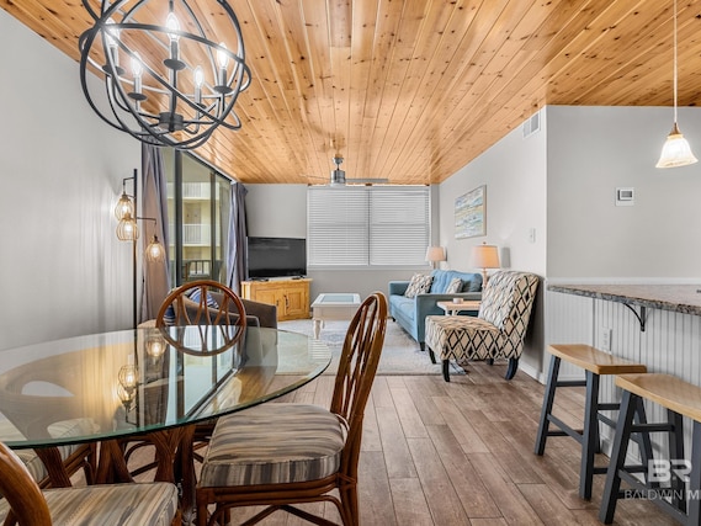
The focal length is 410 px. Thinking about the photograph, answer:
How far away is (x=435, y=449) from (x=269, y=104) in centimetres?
285

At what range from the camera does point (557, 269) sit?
347 centimetres

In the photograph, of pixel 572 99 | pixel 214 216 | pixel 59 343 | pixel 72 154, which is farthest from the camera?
pixel 214 216

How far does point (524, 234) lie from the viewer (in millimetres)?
3912

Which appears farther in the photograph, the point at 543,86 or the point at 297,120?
the point at 297,120

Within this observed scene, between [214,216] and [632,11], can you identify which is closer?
[632,11]

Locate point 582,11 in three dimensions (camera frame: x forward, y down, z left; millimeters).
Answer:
(2091, -1285, -1185)

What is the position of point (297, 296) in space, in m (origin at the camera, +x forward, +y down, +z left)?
(6.88, 0.56, 0.88)

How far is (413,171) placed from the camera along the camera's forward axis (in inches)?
247

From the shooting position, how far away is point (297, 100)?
3.33 m

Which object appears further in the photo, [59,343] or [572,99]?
[572,99]

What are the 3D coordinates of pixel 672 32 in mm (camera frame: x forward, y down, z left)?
(2266, -1279, -1787)

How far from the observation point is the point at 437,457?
7.36 feet

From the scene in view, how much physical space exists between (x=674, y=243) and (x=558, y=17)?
234 centimetres

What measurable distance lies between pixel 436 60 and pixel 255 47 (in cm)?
114

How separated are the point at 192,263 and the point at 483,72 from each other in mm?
4066

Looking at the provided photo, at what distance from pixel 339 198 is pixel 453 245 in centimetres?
227

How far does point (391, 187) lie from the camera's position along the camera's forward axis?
7.45 metres

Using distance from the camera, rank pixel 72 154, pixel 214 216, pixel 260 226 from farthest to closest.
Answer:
pixel 260 226
pixel 214 216
pixel 72 154

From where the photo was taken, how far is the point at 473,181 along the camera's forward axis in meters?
5.43

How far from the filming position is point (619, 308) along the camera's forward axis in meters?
2.18

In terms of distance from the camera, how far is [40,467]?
54.2 inches

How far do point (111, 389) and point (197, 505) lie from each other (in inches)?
16.2
